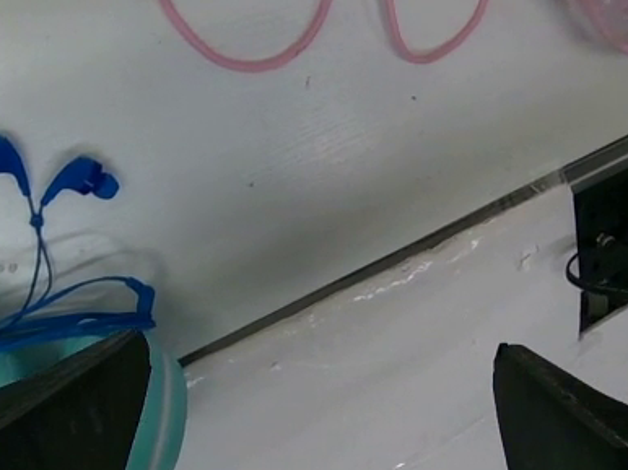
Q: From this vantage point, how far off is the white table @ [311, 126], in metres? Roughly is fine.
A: 0.33 m
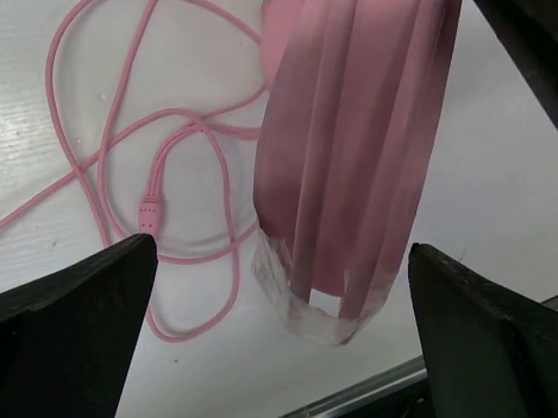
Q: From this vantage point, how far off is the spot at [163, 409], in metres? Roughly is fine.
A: 0.36 m
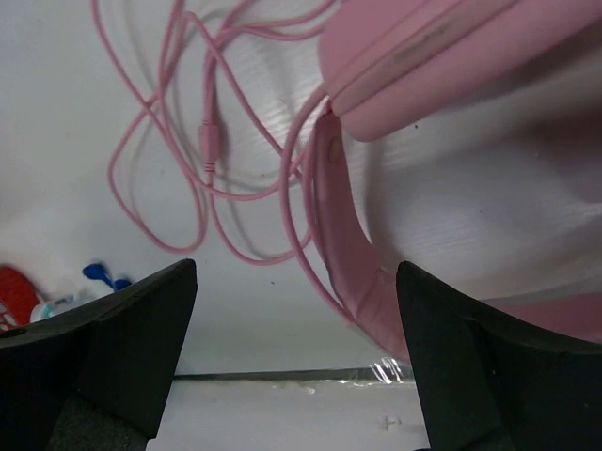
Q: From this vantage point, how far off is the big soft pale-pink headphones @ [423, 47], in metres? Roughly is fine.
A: 0.10 m
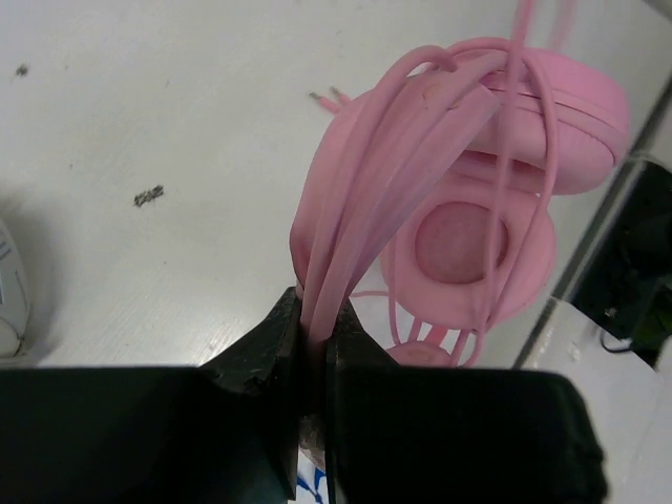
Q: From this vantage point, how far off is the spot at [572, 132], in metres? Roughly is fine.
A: 0.15 m
